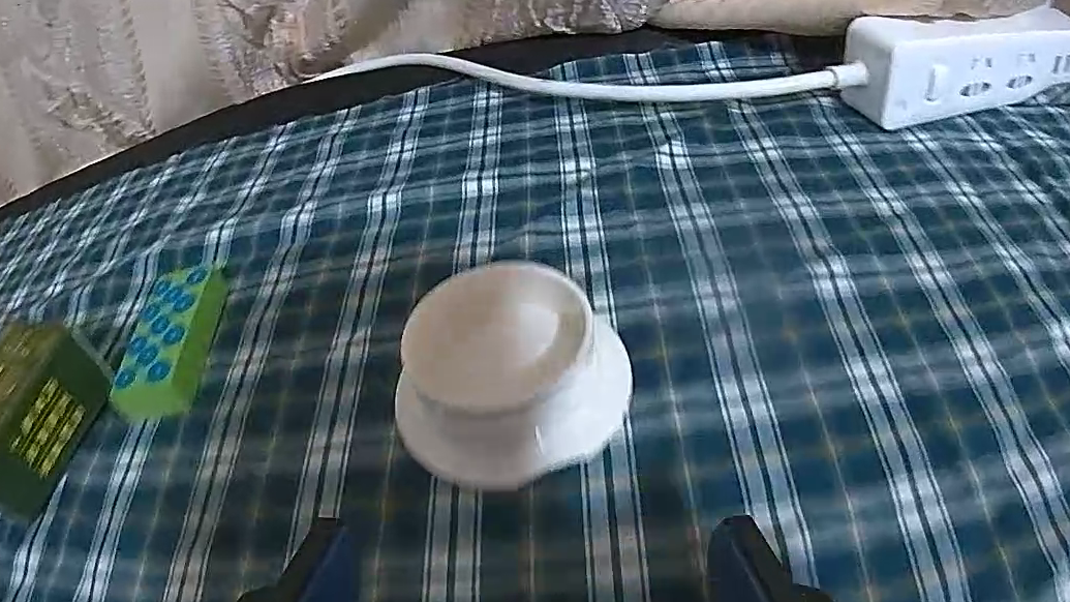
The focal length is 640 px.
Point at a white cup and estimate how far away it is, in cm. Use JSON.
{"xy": [514, 385], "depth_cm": 14.9}
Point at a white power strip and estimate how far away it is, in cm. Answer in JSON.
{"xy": [927, 68], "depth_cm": 21.6}
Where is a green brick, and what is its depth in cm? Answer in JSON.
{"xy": [163, 357], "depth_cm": 18.7}
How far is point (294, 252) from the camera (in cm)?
23.3
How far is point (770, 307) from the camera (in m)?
0.180
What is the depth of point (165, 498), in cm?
16.7
